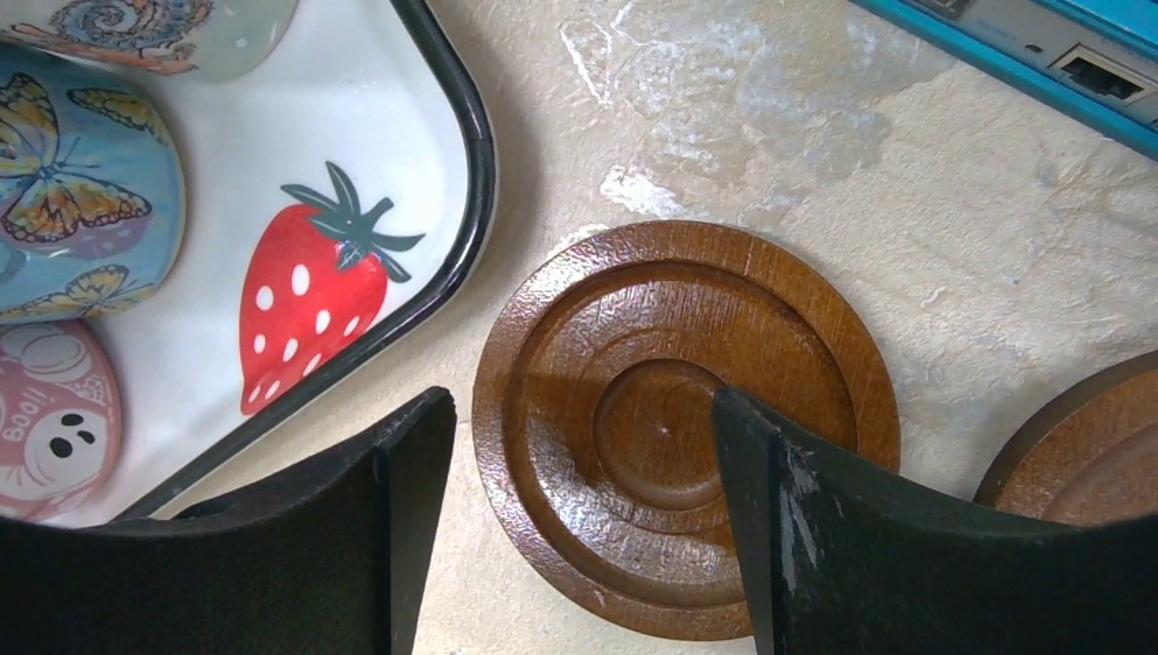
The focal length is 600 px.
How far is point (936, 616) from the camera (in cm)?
5.8
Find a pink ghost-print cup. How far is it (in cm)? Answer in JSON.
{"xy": [58, 385], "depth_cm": 19.8}
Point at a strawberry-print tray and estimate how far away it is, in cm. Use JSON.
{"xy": [335, 146], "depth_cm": 18.0}
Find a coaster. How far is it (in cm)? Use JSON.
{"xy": [673, 310], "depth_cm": 15.0}
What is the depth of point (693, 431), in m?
0.154
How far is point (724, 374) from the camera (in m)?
0.149
